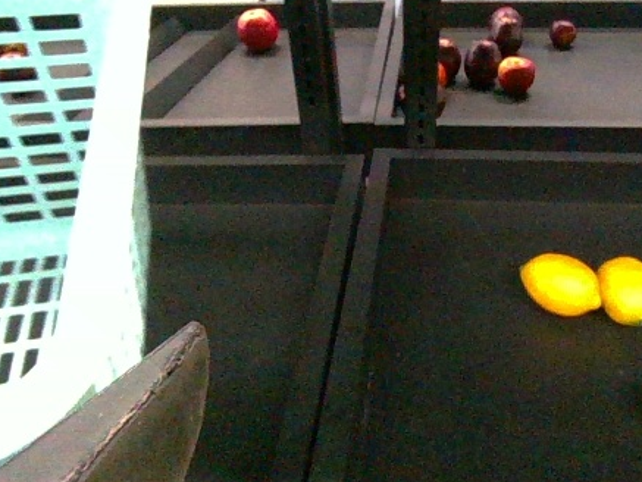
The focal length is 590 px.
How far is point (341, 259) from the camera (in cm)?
68.7
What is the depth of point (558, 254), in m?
0.689
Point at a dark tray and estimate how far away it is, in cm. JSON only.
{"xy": [517, 476], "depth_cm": 51.0}
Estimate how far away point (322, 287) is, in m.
0.646
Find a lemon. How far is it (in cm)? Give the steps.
Pixel: (633, 290)
Edge pixels: (624, 256), (637, 324)
Size in the image = sqrt((637 - 624)^2 + (324 - 256)^2) = 69 px
True size ≈ 8.1 cm
Distance = focal length * true size / size in the image = 590 * 8.1 / 69 = 69.3 cm
